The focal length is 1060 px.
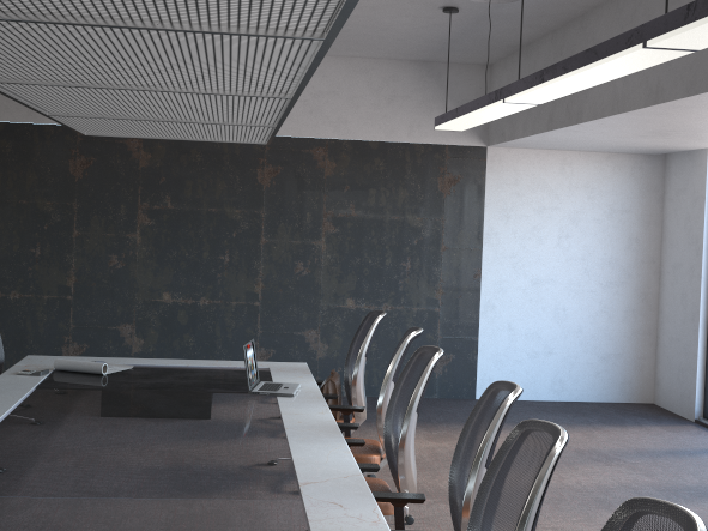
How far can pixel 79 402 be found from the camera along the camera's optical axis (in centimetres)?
563

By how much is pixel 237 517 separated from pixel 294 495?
0.35 meters

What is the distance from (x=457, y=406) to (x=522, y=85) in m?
5.31

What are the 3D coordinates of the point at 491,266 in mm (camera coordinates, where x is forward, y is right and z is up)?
(10692, 1385, -10)

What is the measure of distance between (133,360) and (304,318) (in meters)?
3.43

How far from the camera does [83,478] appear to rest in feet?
13.4

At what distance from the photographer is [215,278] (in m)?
10.4

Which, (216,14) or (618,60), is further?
(618,60)

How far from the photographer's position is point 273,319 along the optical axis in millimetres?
10465

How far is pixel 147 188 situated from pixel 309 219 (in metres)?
1.60

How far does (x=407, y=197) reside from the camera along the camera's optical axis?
10.6m

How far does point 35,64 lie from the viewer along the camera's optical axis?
3.99 metres

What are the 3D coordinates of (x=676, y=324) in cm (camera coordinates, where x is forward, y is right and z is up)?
(1046, 316, -57)

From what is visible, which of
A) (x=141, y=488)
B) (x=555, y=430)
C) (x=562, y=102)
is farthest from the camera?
(x=562, y=102)

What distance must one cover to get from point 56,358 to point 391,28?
3.92m

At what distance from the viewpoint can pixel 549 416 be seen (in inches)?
392

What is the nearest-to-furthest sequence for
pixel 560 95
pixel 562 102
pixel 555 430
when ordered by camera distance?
1. pixel 555 430
2. pixel 560 95
3. pixel 562 102

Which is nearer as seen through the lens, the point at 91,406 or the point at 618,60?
the point at 618,60

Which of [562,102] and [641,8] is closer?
[641,8]

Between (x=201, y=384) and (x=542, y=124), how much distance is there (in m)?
3.92

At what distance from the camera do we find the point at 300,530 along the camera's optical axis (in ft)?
11.6

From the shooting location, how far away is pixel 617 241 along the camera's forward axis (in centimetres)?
1083

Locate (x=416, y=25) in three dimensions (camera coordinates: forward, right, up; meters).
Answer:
(8.56, 0.50, 1.94)
